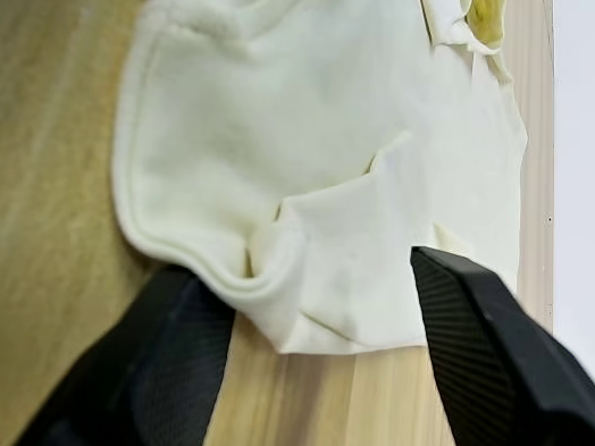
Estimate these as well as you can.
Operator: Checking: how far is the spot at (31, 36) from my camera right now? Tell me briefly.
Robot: About 7cm from the camera.
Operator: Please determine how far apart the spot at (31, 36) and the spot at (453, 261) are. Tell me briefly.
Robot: Approximately 10cm.
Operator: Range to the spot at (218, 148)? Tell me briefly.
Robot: 8cm or so.
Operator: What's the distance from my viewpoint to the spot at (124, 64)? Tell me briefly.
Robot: I'd say 7cm.
